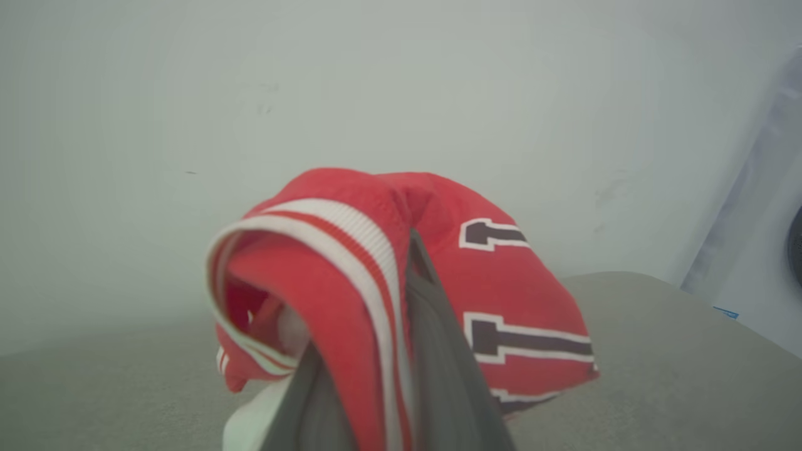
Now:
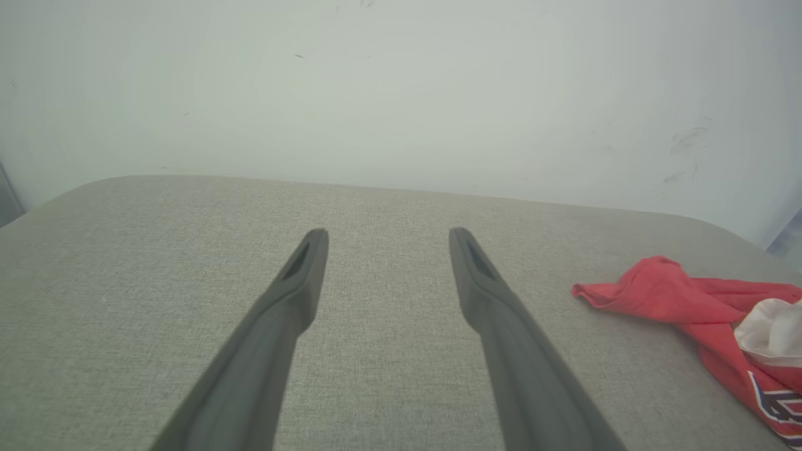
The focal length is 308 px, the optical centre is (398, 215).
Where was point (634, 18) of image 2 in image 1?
[572, 99]
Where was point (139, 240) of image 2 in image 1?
out of view
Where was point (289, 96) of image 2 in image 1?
[213, 213]
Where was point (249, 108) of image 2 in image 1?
[165, 230]
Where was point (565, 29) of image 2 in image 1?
[507, 116]
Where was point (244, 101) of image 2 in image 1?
[158, 223]
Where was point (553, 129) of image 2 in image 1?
[508, 211]
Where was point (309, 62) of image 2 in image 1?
[234, 174]
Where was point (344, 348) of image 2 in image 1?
out of view
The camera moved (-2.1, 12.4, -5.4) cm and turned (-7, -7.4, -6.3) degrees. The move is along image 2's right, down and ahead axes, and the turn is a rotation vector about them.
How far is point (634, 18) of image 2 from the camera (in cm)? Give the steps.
Same point in image 1: (572, 99)
Lens distortion: too large to triangulate
Depth ≈ 53.0 cm
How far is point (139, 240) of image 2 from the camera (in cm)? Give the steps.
Same point in image 1: out of view, so can't triangulate
Depth ≈ 29.2 cm
